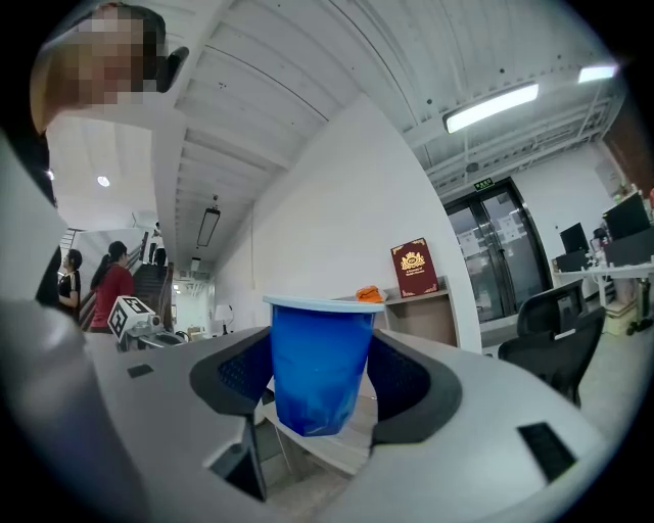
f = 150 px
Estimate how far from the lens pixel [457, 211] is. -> approximately 2380 mm
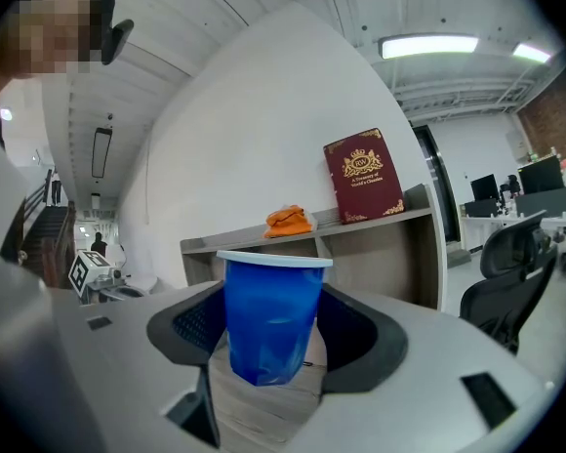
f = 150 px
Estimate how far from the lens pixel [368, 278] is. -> approximately 399 mm
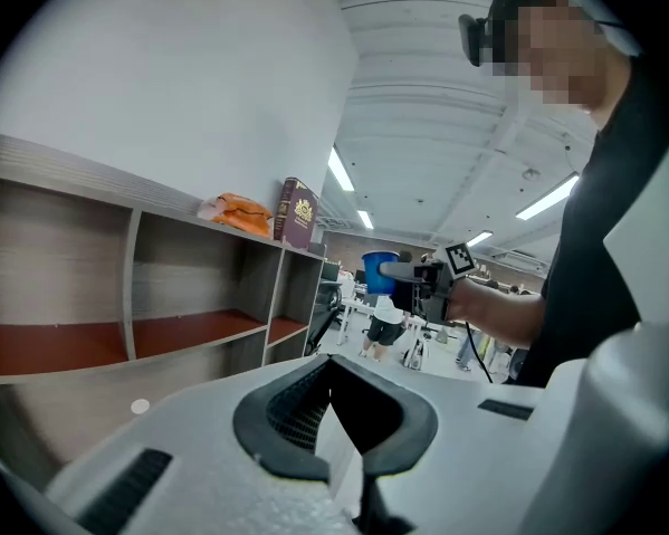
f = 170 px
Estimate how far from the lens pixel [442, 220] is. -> approximately 3371 mm
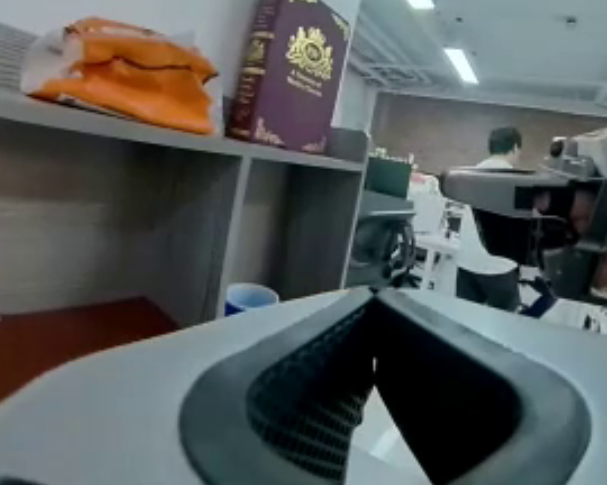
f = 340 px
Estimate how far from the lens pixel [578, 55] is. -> approximately 2481 mm
